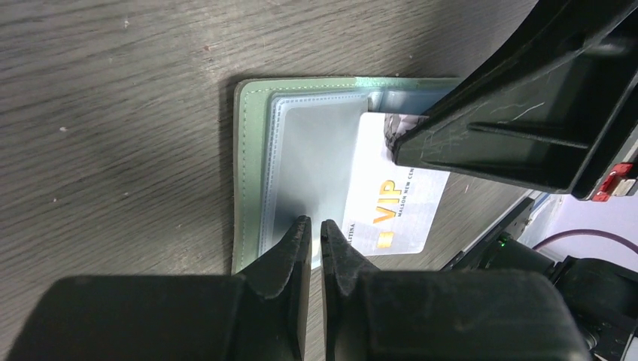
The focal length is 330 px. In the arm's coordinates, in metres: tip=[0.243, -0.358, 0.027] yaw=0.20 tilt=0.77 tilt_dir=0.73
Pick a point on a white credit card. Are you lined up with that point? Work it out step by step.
White credit card: at (395, 192)
Spot straight below the gripper: (297, 209)
Gap right in the image ~ 0.051 m
Gap up in the image ~ -0.001 m
Image right, in the arm's axes = (cos(yaw), sin(yaw)) = (cos(0.20), sin(0.20)) = (0.980, 0.199)
Image up, in the arm's axes = (-sin(yaw), cos(yaw)) = (-0.199, 0.980)
Move = gap right * image right + gap up * image up = 0.051 * (0.980, 0.199) + (-0.001) * (-0.199, 0.980) = (0.050, 0.009) m
Target = tip + move = (0.243, -0.358) + (0.050, 0.009) = (0.293, -0.349) m
Length of the move = sqrt(0.050**2 + 0.009**2) = 0.051 m
Lined up (within 0.02 m)? 0.051 >= 0.02, so no
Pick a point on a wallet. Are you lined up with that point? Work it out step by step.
Wallet: at (298, 114)
Spot straight below the gripper: (297, 209)
Gap right in the image ~ -0.004 m
Gap up in the image ~ 0.050 m
Image right, in the arm's axes = (cos(yaw), sin(yaw)) = (cos(0.20), sin(0.20)) = (0.980, 0.199)
Image up, in the arm's axes = (-sin(yaw), cos(yaw)) = (-0.199, 0.980)
Move = gap right * image right + gap up * image up = -0.004 * (0.980, 0.199) + 0.050 * (-0.199, 0.980) = (-0.014, 0.048) m
Target = tip + move = (0.243, -0.358) + (-0.014, 0.048) = (0.229, -0.310) m
Length of the move = sqrt((-0.014)**2 + 0.048**2) = 0.050 m
Lined up (within 0.02 m)? 0.050 >= 0.02, so no
